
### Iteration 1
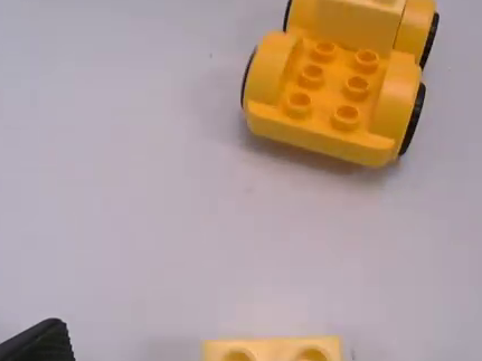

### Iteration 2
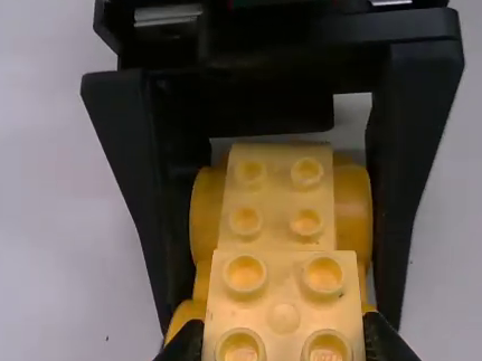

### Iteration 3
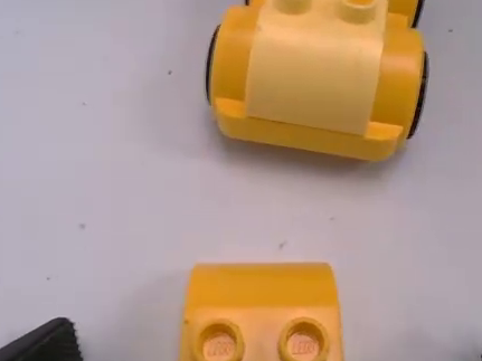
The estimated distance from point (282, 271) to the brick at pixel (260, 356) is 2 cm.
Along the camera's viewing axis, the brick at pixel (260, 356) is 8 cm out.
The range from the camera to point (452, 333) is 10 cm.
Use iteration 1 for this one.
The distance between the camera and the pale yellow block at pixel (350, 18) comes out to 16 cm.
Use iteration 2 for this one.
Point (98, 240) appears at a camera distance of 17 cm.
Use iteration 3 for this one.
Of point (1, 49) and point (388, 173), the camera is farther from point (1, 49).
